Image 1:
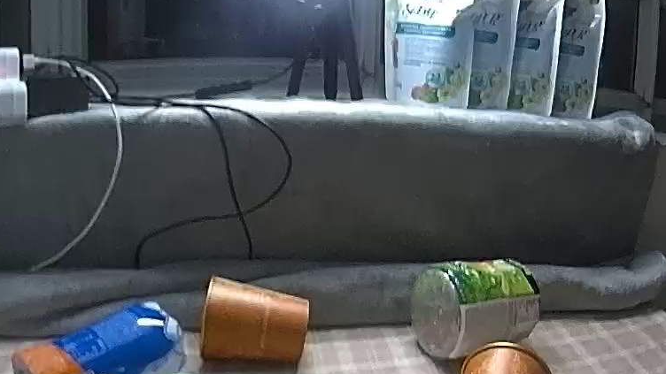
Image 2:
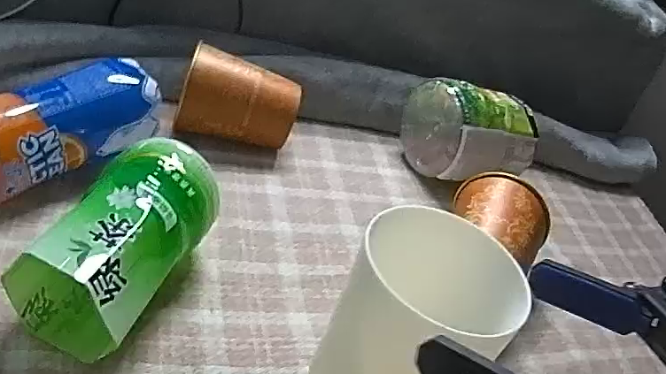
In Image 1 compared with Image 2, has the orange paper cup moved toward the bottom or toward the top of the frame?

toward the bottom

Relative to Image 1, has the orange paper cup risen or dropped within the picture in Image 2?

risen

